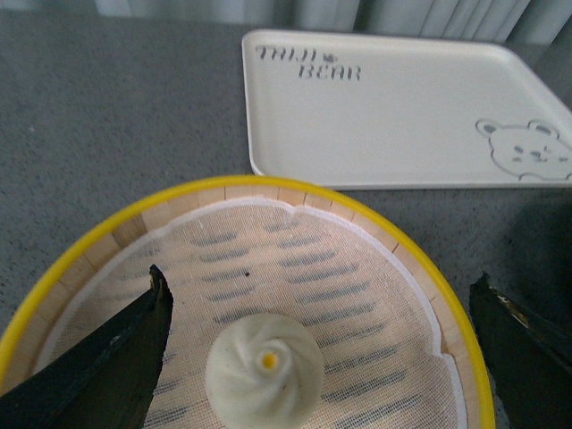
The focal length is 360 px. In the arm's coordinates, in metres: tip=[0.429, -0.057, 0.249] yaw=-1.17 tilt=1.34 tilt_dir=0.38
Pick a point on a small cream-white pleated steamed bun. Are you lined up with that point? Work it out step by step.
Small cream-white pleated steamed bun: at (264, 362)
Going straight down, the gripper lands at: (288, 394)
Offset right in the image: about -0.011 m
Offset up in the image: about 0.011 m
Image right, in the arm's axes = (cos(yaw), sin(yaw)) = (cos(-1.17), sin(-1.17)) = (0.390, -0.921)
Image up, in the arm's axes = (-sin(yaw), cos(yaw)) = (0.921, 0.390)
Move = offset right * image right + offset up * image up = -0.011 * (0.390, -0.921) + 0.011 * (0.921, 0.390) = (0.006, 0.014) m
New position = tip + move = (0.429, -0.057) + (0.006, 0.014) = (0.435, -0.043) m
Length of the move = sqrt(0.006^2 + 0.014^2) = 0.015 m
Lined up (within 0.02 m)? 0.015 < 0.02, so yes
